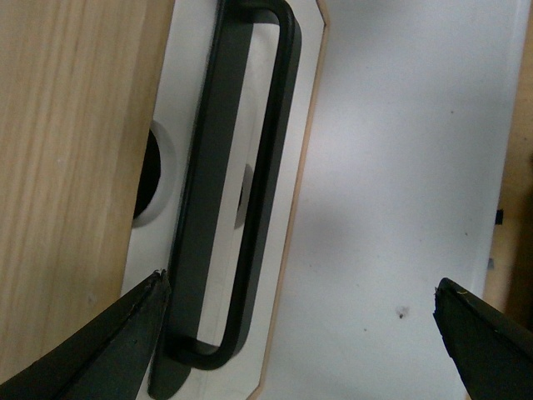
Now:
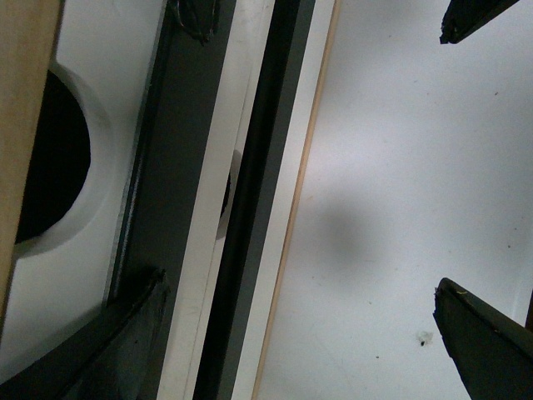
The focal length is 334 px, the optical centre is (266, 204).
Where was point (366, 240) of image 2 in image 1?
[353, 233]
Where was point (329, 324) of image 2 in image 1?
[325, 304]
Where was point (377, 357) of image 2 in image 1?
[365, 329]
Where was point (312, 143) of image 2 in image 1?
[307, 155]
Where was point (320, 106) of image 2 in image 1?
[312, 124]
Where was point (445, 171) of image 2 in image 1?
[414, 175]
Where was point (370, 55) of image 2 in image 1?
[351, 82]
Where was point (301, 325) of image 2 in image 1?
[301, 306]
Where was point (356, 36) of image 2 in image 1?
[340, 66]
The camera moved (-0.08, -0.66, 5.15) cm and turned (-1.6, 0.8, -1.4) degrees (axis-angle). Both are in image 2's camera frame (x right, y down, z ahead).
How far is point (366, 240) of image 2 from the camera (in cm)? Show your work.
Same point in image 1: (353, 233)
Lens distortion: small
Without the rotation = (353, 233) rotated by (1.6, -0.8, 1.4) degrees = (347, 226)
Disparity in x = 347 - 366 = -19 px
Pixels from centre = 347 - 266 = 81 px
Depth = (focal length · move right - pixels from centre · move ahead) / disparity = (334 · (-0.08) - 81 · 5.15) / (-19) = (-26.72 - 417.15) / (-19) = -443.87 / (-19) = 23.4 cm
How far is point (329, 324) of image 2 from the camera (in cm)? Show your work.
Same point in image 1: (325, 304)
Lens distortion: small
Without the rotation = (325, 304) rotated by (1.6, -0.8, 1.4) degrees = (317, 295)
Disparity in y = 295 - 324 = -29 px
Pixels from centre = 295 - 204 = 91 px
Depth = (focal length · move down - pixels from centre · move ahead) / disparity = (334 · (-0.66) - 91 · 5.15) / (-29) = (-220.44 - 468.65) / (-29) = -689.09 / (-29) = 23.8 cm
